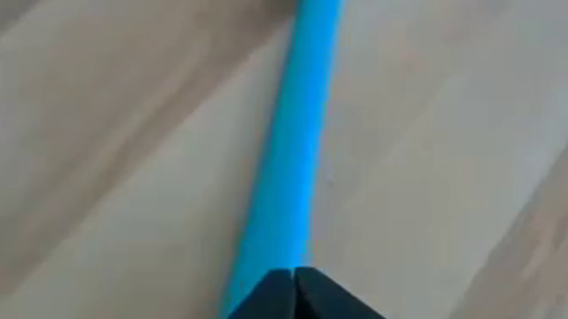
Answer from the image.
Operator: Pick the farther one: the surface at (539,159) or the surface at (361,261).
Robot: My answer is the surface at (539,159).
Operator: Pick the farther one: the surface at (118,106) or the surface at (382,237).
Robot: My answer is the surface at (382,237).
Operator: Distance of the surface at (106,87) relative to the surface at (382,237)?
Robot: About 0.084 metres.
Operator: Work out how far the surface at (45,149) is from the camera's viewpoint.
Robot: Roughly 0.127 metres from the viewpoint.
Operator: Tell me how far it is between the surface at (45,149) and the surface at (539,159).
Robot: Approximately 0.151 metres.
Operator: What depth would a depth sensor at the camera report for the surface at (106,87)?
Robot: That's 0.136 metres.
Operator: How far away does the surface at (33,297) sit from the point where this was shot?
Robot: About 0.119 metres from the camera.
